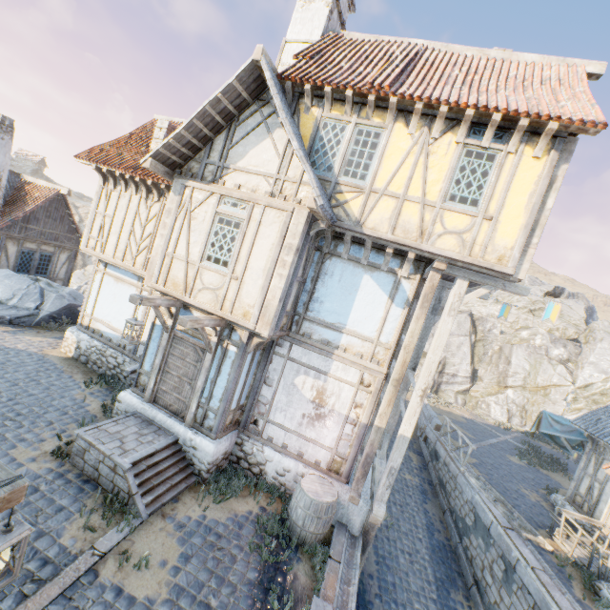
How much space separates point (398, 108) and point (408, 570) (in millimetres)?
13644

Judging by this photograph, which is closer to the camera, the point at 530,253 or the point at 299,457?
the point at 530,253

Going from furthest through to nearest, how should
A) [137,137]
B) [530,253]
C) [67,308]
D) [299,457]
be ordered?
[67,308] → [137,137] → [299,457] → [530,253]

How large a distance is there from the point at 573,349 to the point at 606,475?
2728 cm

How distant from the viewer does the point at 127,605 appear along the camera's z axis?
4.60 metres

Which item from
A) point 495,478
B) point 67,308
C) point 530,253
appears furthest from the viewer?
point 67,308

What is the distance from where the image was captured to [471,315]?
41.0 meters

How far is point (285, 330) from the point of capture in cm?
775

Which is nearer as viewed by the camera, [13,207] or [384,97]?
[384,97]

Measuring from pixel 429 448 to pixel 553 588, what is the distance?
8.52 meters

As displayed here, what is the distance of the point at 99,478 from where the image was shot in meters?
6.46

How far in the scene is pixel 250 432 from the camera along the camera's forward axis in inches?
330

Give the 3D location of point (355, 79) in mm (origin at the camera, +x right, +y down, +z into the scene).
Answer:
(1232, -5448, 7371)

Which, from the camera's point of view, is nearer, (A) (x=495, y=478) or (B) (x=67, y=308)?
(A) (x=495, y=478)

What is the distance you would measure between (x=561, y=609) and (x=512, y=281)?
7.84m

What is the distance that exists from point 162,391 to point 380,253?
6799 millimetres

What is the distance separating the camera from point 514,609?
836cm

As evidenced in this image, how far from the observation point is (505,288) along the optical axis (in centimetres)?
671

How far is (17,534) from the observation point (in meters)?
2.79

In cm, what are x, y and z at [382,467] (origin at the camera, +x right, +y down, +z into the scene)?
(228, 477, 895)

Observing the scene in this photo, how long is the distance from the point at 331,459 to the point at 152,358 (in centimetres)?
551

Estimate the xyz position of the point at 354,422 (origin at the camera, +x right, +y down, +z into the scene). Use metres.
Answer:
(1.24, 2.97, 7.69)

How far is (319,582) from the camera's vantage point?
227 inches
